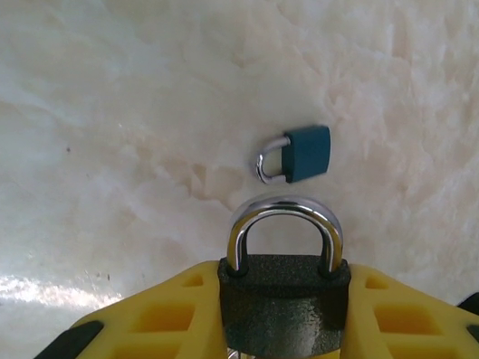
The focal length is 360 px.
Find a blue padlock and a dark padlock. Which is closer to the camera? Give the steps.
Blue padlock: at (306, 146), depth ≈ 24.8 cm
Dark padlock: at (283, 302), depth ≈ 8.1 cm
Depths: 8.1 < 24.8
Closer to the camera: dark padlock
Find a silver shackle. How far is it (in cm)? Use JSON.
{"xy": [255, 210], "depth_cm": 8.1}
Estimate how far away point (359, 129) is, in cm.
30.0
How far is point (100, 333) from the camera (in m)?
0.06
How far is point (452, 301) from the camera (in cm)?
54.9
